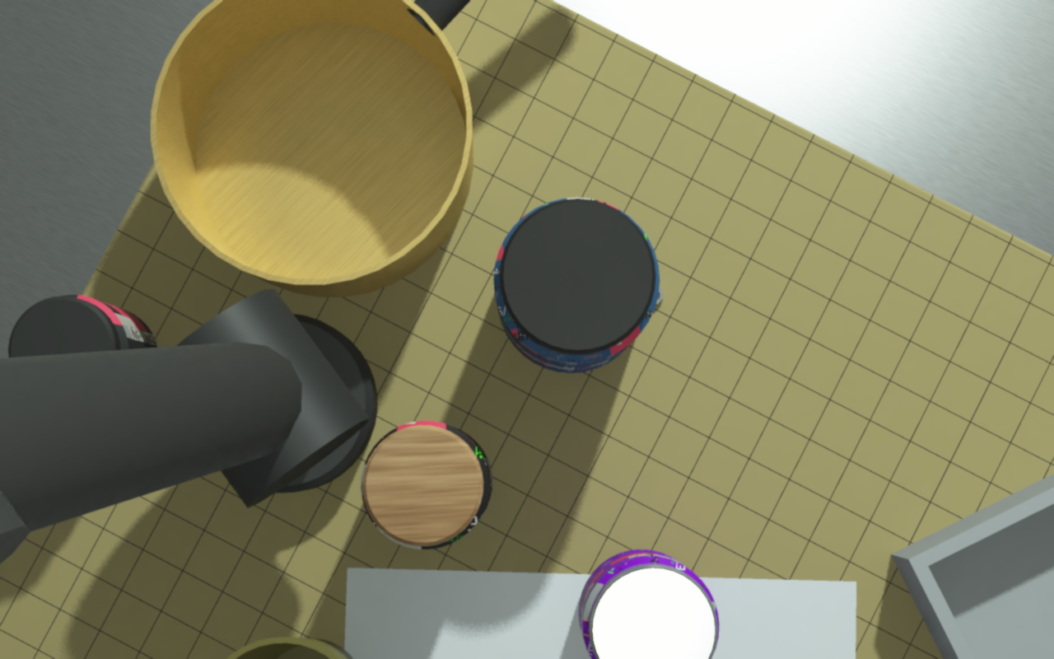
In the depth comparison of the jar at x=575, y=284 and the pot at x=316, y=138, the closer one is the jar.
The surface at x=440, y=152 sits 37.5 in from the camera.
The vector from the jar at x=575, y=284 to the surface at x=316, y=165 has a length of 8.3 in.
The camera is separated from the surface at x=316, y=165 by 37.5 in.
